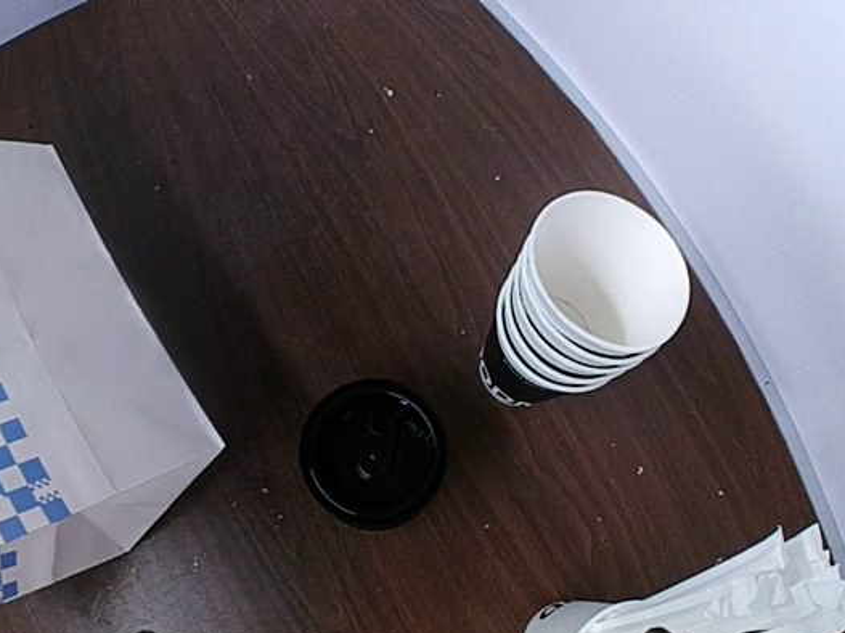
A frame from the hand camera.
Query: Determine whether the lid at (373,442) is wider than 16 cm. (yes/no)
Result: no
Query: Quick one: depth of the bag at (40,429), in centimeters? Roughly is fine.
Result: The bag at (40,429) sits about 22 cm away.
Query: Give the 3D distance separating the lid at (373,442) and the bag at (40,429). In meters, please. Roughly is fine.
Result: About 0.20 m, straight-line.
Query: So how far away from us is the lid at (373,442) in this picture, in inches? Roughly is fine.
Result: Maybe 13 in.
